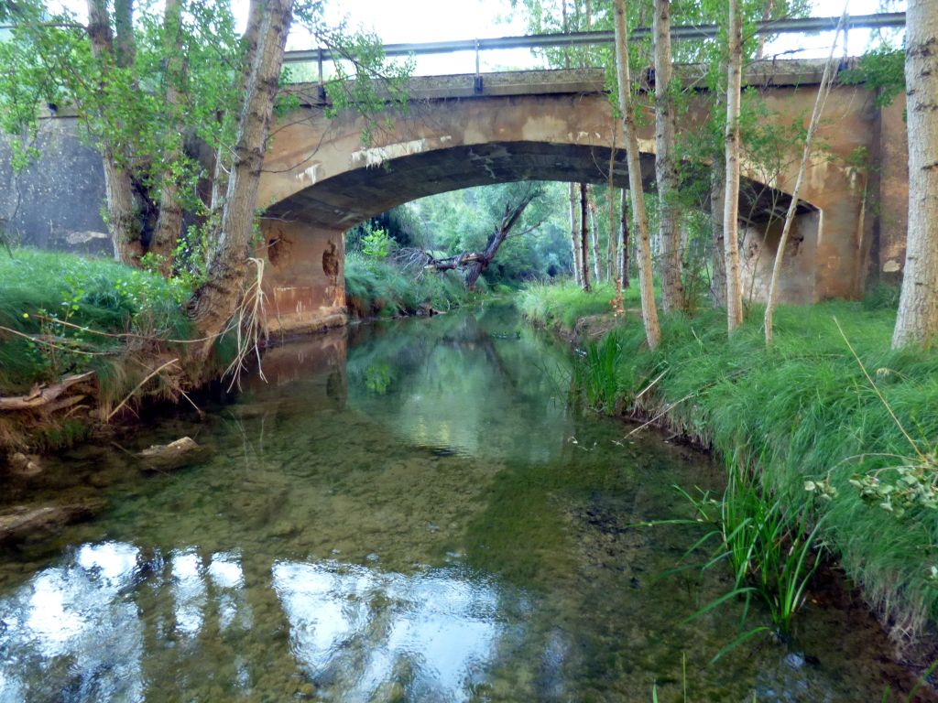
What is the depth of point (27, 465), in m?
3.617
